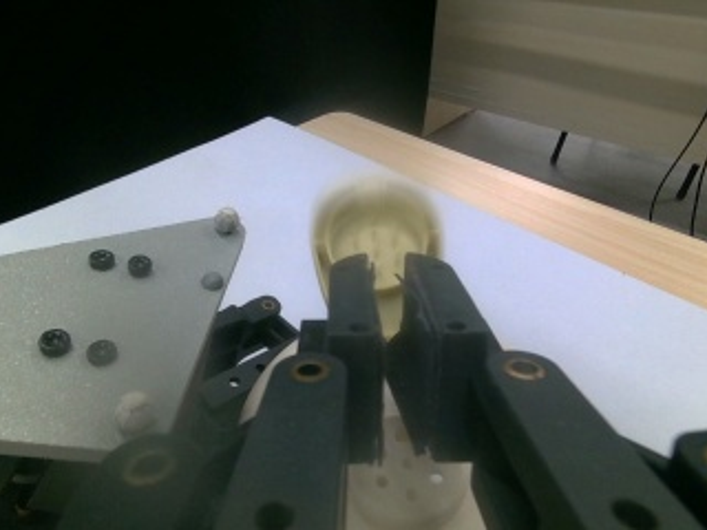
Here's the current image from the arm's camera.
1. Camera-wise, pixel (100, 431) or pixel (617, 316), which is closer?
Pixel (100, 431).
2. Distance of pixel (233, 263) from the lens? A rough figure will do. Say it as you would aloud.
Ten centimetres.
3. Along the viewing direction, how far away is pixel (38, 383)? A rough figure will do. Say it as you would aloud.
Seven centimetres.
